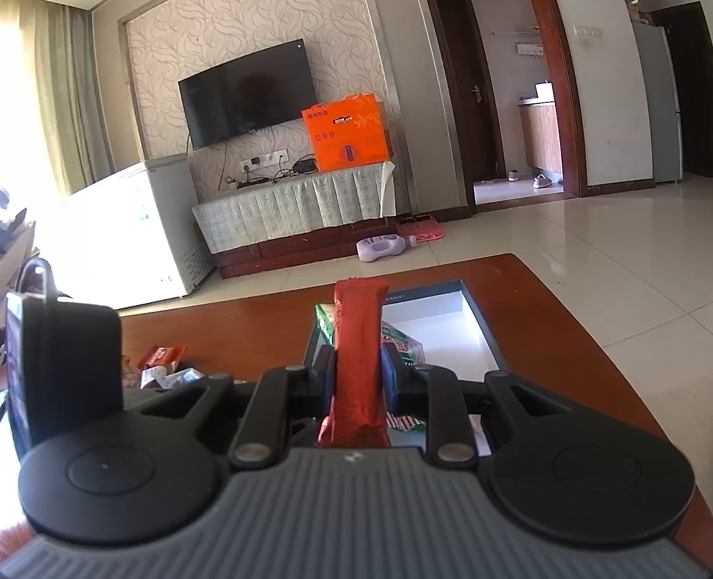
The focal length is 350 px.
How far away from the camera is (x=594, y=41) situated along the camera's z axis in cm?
160.3

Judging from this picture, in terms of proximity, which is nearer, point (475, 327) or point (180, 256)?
point (475, 327)

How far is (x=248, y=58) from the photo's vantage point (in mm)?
1818

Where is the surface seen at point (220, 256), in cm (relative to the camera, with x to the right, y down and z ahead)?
(-87.1, -20.6, 209.9)

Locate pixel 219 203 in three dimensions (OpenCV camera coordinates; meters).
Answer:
(-0.824, -0.511, 1.918)

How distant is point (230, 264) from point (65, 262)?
1.357 metres

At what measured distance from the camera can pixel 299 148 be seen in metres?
2.167

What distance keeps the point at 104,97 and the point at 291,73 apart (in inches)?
65.27

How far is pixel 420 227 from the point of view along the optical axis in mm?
2131

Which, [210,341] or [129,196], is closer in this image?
[210,341]

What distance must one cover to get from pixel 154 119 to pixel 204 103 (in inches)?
20.24

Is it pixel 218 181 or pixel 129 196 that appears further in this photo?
pixel 218 181

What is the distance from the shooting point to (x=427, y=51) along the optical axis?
5.906ft

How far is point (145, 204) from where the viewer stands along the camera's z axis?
5.570 ft

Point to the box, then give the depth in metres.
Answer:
(425, 290), 0.406 metres

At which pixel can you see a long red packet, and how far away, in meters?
(359, 350), 0.136 meters

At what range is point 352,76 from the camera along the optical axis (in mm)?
1945

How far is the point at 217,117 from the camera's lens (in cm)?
199.9

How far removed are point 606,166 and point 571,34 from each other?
3.507 ft
